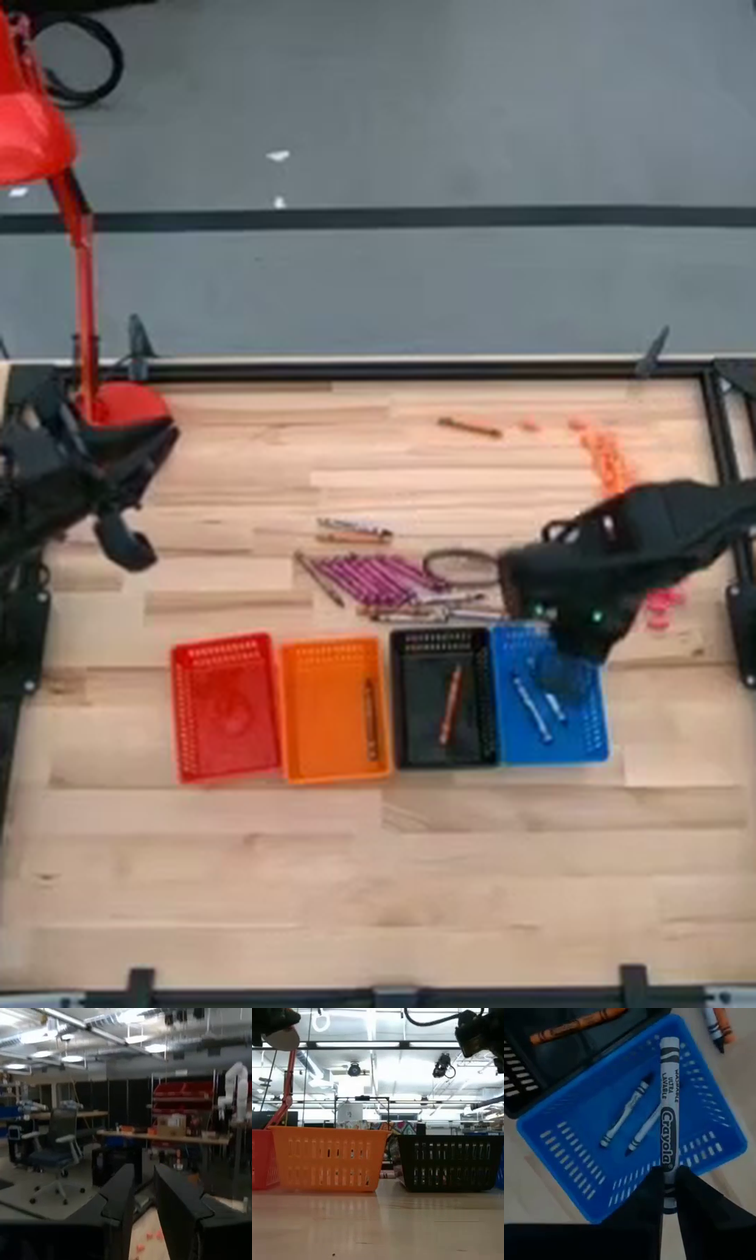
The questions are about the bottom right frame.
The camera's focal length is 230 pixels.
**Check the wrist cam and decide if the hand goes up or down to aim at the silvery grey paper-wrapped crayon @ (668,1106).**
up

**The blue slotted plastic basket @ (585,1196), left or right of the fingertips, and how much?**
left: 6.8 centimetres

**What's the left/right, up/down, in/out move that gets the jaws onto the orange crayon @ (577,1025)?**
left: 7.3 centimetres, then up: 7.7 centimetres, then forward: 12.6 centimetres

